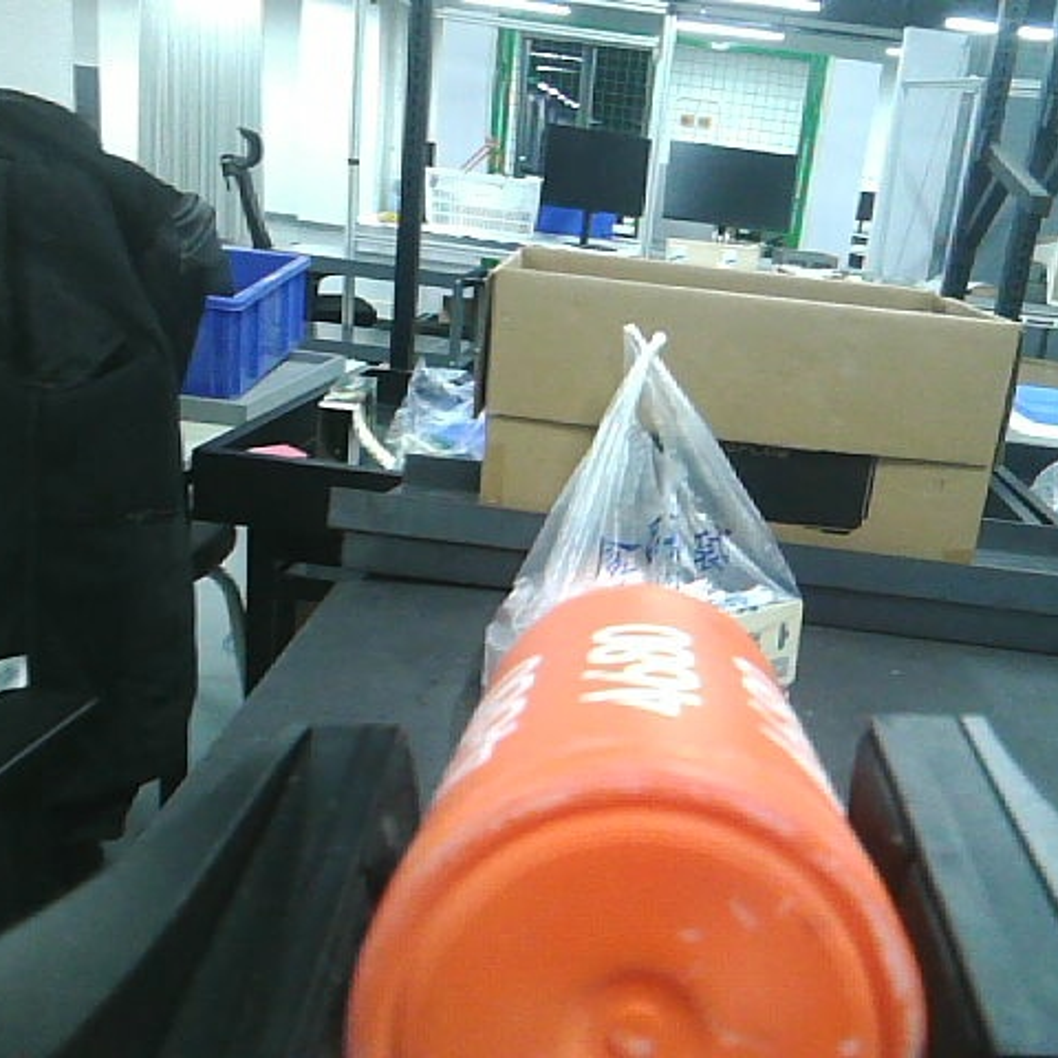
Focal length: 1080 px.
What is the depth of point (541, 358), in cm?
93.4
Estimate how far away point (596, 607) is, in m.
0.15
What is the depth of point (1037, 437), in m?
2.03
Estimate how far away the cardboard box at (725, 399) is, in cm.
94.9
